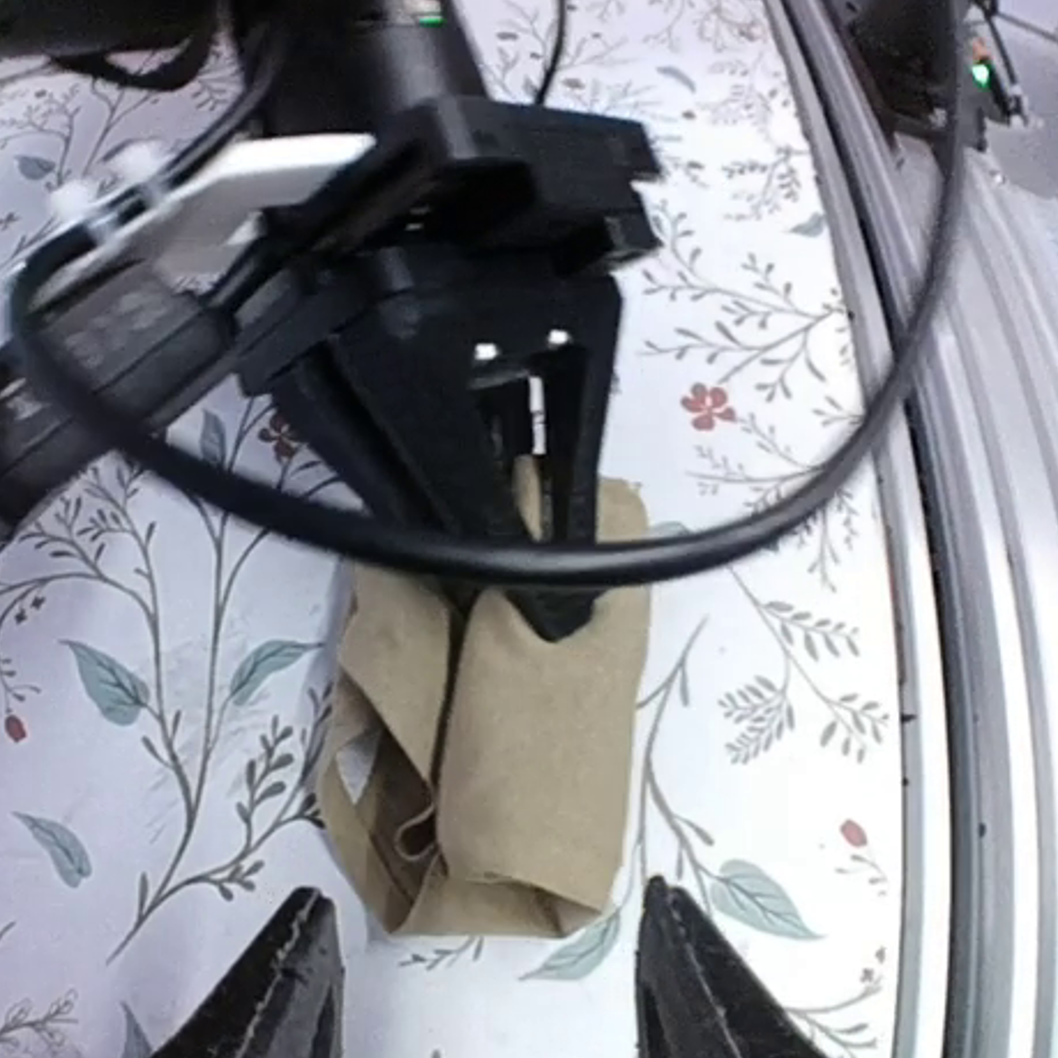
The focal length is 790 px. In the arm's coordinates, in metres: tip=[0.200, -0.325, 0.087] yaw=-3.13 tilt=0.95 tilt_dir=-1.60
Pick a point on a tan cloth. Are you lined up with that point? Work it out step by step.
Tan cloth: pixel (505, 844)
Spot straight below the gripper: (470, 921)
Offset right in the image ≈ 0.006 m
Offset up in the image ≈ 0.015 m
Image right, in the arm's axes = (cos(yaw), sin(yaw)) = (cos(-3.13), sin(-3.13)) = (-1.000, -0.012)
Image up, in the arm's axes = (-sin(yaw), cos(yaw)) = (0.012, -1.000)
Move = offset right · image right + offset up · image up = 0.006 · (-1.000, -0.012) + 0.015 · (0.012, -1.000) = (-0.006, -0.015) m
New position = tip + move = (0.200, -0.325) + (-0.006, -0.015) = (0.194, -0.340) m
Length of the move = √((-0.006)² + (-0.015)²) = 0.016 m
Lined up (within 0.02 m)? 0.016 < 0.02, so yes
